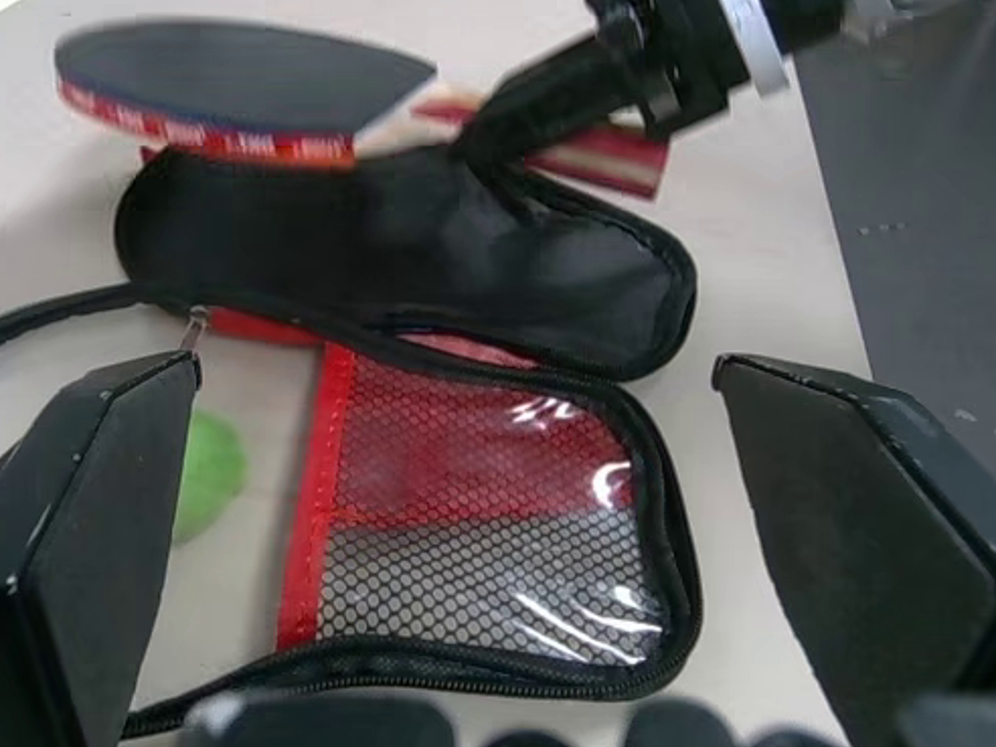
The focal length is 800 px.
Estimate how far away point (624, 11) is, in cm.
26.2
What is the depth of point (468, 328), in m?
0.302
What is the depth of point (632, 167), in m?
0.323
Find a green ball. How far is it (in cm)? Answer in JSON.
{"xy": [213, 458], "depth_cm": 26.9}
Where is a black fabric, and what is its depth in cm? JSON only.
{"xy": [401, 241], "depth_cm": 35.2}
